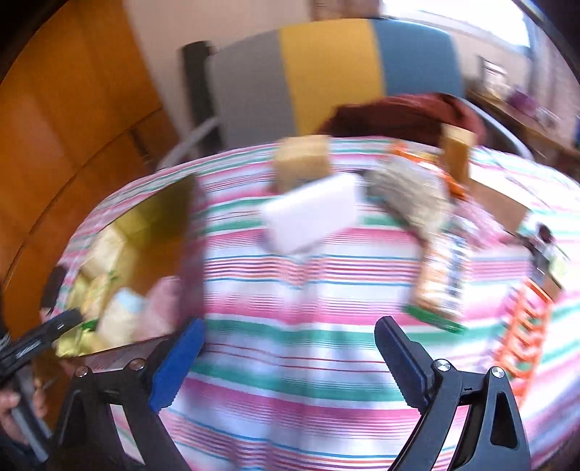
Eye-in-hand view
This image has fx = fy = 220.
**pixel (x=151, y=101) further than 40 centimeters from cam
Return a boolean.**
true

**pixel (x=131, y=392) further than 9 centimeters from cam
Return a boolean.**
false

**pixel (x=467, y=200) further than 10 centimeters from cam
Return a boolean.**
true

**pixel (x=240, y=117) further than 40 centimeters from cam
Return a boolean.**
true

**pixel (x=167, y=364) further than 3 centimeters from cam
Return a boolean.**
true

